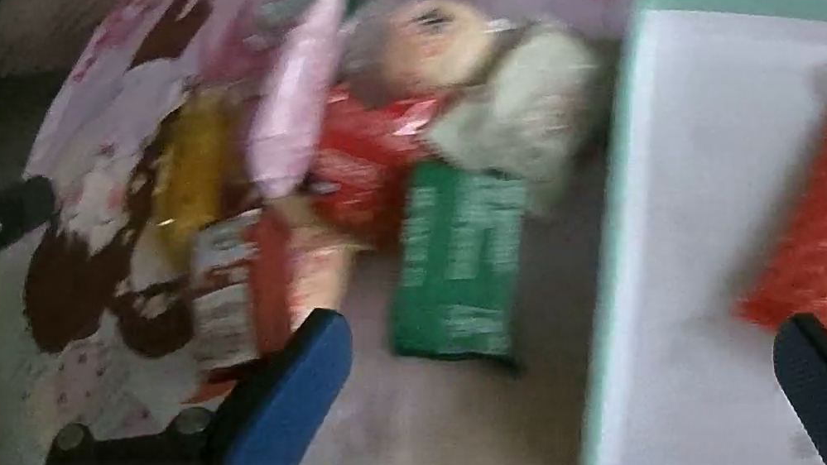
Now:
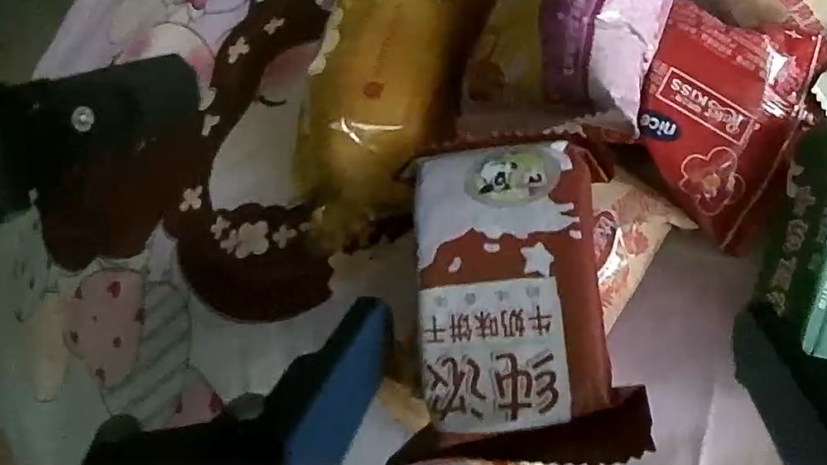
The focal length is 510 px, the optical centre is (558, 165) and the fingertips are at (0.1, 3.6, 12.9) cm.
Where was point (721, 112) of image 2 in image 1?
[362, 168]
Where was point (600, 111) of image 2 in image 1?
[261, 190]
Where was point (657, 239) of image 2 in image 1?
[345, 260]
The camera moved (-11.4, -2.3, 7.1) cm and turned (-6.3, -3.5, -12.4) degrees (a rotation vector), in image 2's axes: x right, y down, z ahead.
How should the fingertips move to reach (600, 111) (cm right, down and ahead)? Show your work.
Match in image 1: (261, 190)
Lens distortion: too large to triangulate
Depth by eye ≈ 11.1 cm
Right of the camera = (x − centre x) × depth ÷ focal length = (600 − 558) × 11.1 ÷ 510 = 0.9 cm
Down from the camera = (y − centre y) × depth ÷ focal length = (111 − 165) × 11.1 ÷ 510 = -1.2 cm
From the fingertips = (right, down, depth) − fingertips = (0.9, -1.2, 11.1) − (0.1, 3.6, 12.9) = (0.8, -4.8, -1.8) cm
Is that point where the fingertips would close? no
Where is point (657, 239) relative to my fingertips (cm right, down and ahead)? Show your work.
Match in image 1: (345, 260)
Lens distortion: too large to triangulate
Depth by eye ≈ 14.1 cm
Right of the camera = (x − centre x) × depth ÷ focal length = (657 − 558) × 14.1 ÷ 510 = 2.7 cm
Down from the camera = (y − centre y) × depth ÷ focal length = (239 − 165) × 14.1 ÷ 510 = 2.0 cm
From the fingertips = (right, down, depth) − fingertips = (2.7, 2.0, 14.1) − (0.1, 3.6, 12.9) = (2.6, -1.6, 1.2) cm
Is that point where the fingertips would close? no
